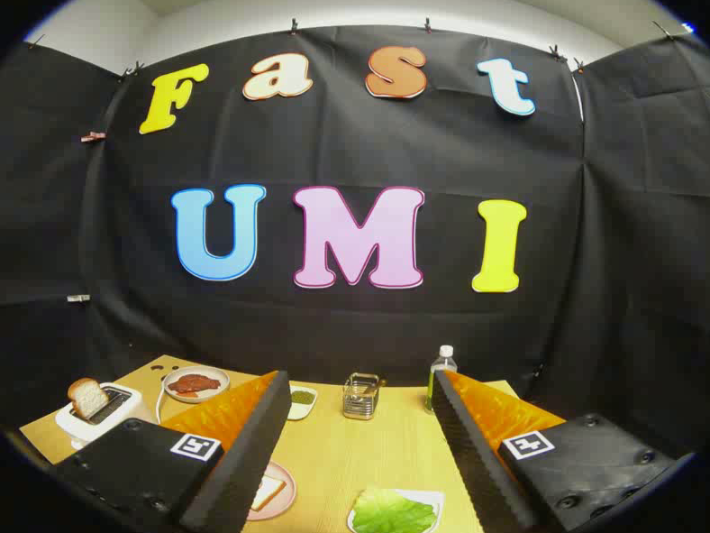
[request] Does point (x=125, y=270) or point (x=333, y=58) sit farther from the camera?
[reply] point (x=125, y=270)
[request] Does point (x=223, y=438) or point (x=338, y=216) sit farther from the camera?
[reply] point (x=338, y=216)
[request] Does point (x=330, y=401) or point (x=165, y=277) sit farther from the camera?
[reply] point (x=165, y=277)
